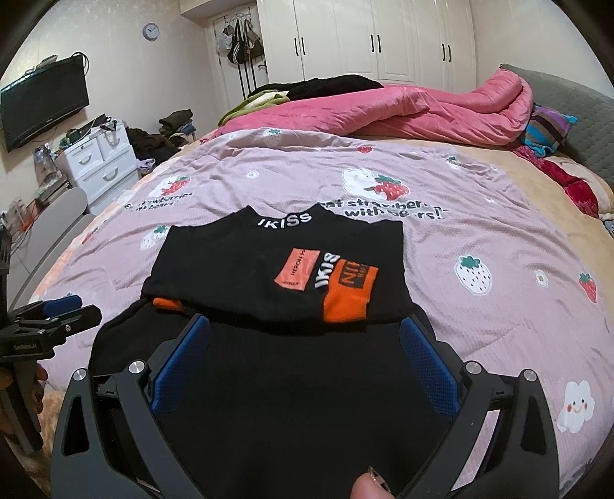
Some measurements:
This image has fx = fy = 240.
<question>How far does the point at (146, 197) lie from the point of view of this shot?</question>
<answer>23.2 inches.</answer>
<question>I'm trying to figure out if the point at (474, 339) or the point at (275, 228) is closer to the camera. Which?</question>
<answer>The point at (474, 339).</answer>
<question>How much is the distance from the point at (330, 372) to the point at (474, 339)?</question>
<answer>6.5 inches.</answer>
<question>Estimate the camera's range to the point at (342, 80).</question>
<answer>34.7 inches.</answer>
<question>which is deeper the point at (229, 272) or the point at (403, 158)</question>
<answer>The point at (403, 158).</answer>
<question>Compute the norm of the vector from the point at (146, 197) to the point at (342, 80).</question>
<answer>38.0 inches.</answer>
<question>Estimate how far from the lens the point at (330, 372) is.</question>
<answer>7.7 inches.</answer>
